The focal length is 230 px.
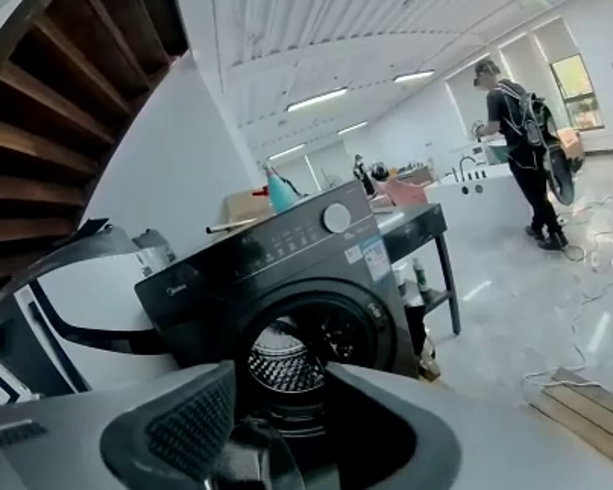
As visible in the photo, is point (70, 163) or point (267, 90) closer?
point (70, 163)

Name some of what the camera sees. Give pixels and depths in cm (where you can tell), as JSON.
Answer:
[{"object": "wooden spiral staircase", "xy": [43, 88]}, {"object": "drum", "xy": [292, 355], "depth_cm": 95.0}]

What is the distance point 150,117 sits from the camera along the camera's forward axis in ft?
4.922

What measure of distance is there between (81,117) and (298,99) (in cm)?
375.1

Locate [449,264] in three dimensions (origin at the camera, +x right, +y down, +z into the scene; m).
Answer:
(0.812, 0.106, 1.211)

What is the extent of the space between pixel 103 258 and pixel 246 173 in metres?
1.510

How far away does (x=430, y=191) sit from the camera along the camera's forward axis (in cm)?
321.0

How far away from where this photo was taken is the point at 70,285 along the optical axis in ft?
1.516

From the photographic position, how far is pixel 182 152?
165.5 cm

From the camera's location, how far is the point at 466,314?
1475 mm

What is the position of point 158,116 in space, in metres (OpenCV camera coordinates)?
(-1.201, -1.102, 1.527)

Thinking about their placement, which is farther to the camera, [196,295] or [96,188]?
[96,188]

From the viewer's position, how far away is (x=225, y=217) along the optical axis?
185.6 cm

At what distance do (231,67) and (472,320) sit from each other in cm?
342.3

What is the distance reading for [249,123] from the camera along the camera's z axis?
406.1 centimetres

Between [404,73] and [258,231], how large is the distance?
5.777 metres

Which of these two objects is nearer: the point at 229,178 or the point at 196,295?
the point at 196,295

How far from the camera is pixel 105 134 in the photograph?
124.2 centimetres
